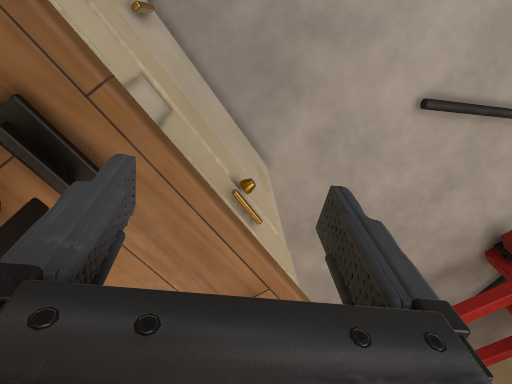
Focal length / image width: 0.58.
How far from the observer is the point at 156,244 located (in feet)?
1.434

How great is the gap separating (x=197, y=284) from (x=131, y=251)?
11.5 centimetres

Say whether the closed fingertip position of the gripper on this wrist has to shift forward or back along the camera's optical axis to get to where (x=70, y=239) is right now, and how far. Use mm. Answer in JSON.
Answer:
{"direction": "back", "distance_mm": 68}

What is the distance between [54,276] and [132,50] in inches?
23.38

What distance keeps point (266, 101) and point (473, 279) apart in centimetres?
166.0

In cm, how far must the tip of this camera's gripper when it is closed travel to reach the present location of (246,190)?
52.3

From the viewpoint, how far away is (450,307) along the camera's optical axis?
0.292 feet

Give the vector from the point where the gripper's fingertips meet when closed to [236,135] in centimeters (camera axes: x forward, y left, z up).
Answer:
(85.8, 5.4, 19.1)

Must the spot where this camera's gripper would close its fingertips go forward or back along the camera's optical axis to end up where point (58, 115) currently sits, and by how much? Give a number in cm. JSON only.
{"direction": "forward", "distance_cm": 18.5}

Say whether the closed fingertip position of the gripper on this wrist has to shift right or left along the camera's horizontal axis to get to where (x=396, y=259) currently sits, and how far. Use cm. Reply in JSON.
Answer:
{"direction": "right", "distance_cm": 6.1}

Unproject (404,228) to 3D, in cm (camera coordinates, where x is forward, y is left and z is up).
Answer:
(157.1, -77.4, -19.0)

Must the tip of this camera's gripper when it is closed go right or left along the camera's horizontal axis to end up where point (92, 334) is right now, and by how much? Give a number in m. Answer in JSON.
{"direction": "left", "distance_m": 0.017}

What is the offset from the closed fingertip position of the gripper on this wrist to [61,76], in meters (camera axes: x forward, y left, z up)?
(0.165, 0.194, 0.124)

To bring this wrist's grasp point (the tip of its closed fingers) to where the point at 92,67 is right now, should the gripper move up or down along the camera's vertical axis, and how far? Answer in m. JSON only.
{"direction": "up", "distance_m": 0.133}

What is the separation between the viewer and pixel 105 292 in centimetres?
6.1

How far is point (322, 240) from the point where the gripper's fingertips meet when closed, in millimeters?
51

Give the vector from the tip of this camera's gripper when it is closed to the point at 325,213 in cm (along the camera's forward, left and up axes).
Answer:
(0.3, -4.7, -0.9)

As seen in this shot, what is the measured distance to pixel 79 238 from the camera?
86 millimetres

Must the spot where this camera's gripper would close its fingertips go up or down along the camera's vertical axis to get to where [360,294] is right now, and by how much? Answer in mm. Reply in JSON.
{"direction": "down", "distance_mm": 37}

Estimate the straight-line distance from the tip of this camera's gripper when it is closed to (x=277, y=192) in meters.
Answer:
1.256
